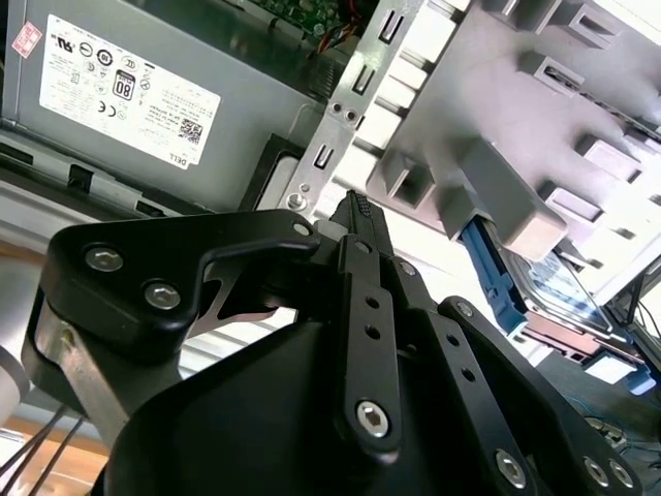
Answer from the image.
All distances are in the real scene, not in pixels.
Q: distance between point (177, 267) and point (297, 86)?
13.4 cm
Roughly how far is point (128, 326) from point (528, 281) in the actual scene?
26.9 cm
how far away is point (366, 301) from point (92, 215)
17.2 cm
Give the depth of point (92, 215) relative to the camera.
20.7 cm
